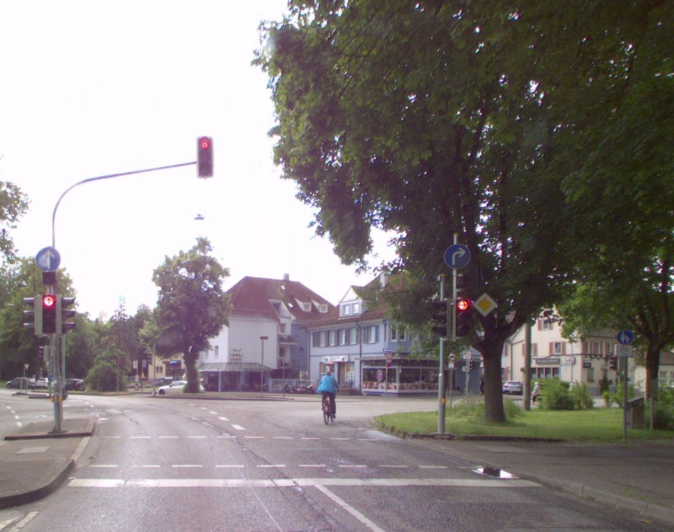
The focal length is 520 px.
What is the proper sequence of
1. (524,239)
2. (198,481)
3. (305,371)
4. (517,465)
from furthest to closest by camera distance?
(305,371)
(524,239)
(517,465)
(198,481)

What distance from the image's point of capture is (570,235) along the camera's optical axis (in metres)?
13.8

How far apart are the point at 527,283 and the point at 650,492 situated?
32.2ft

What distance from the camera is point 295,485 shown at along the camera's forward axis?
675 centimetres

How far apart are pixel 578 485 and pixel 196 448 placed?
6423 millimetres

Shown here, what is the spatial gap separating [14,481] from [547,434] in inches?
514

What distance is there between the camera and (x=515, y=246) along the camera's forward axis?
14.2 metres

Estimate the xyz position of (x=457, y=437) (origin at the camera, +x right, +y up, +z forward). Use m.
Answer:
(2.90, -4.23, 13.31)

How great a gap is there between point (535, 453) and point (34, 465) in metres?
9.70

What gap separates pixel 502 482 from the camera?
7.78m

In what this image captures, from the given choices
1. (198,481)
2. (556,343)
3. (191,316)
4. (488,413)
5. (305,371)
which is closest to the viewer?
(198,481)

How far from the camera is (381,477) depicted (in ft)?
25.1

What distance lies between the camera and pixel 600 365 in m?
60.5

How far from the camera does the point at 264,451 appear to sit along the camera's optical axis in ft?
32.0

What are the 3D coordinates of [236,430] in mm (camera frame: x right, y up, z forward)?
(-2666, -4261, 13119)

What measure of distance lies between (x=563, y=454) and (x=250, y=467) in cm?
681

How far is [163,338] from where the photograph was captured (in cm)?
3753

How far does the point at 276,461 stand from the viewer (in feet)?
28.0

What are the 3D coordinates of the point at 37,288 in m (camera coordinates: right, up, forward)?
(-41.88, -2.13, 66.32)

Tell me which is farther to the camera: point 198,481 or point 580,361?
point 580,361

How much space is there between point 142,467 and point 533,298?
12.1 metres

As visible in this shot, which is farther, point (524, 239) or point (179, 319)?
point (179, 319)

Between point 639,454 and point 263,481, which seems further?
point 639,454
